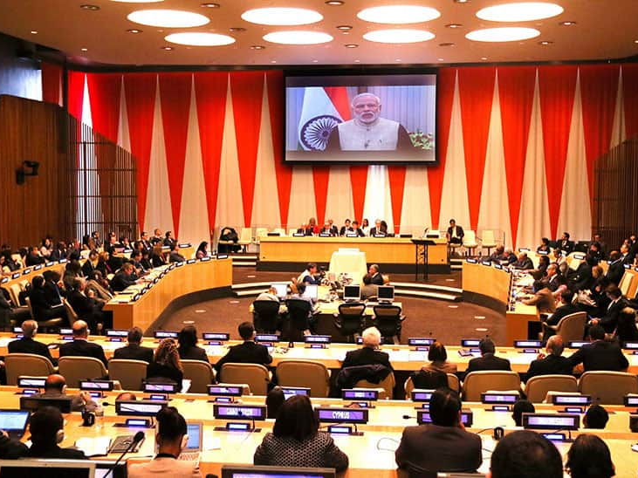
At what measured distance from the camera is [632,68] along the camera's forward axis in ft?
75.2

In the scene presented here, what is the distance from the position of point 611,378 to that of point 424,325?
22.7ft

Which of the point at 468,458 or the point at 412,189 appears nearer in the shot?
the point at 468,458

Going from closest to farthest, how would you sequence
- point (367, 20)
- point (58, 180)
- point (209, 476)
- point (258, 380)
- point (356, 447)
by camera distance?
point (209, 476) → point (356, 447) → point (258, 380) → point (367, 20) → point (58, 180)

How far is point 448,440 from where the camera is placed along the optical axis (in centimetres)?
436

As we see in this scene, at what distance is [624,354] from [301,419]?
5908mm

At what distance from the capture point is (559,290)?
40.6 feet

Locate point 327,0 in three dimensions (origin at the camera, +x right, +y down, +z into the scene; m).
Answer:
(0.14, -3.82, 13.57)

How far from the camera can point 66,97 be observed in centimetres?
2181

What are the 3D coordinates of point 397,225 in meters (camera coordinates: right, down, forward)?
(2.23, -0.38, 24.04)

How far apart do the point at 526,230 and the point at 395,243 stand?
17.5 feet

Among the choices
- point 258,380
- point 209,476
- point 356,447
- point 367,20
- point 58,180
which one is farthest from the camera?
point 58,180

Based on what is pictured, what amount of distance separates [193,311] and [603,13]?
912cm

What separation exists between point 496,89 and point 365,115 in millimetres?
3719

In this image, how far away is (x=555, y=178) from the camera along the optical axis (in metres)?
23.5

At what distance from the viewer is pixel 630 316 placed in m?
10.7

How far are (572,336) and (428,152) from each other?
12397 mm

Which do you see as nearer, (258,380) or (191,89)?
(258,380)

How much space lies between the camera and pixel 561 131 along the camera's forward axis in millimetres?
23257

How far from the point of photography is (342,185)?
2420cm

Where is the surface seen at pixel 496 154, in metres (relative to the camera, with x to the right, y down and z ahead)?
(4.96, -2.36, 23.67)

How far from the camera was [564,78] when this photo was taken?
23163mm

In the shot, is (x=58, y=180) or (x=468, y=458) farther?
(x=58, y=180)
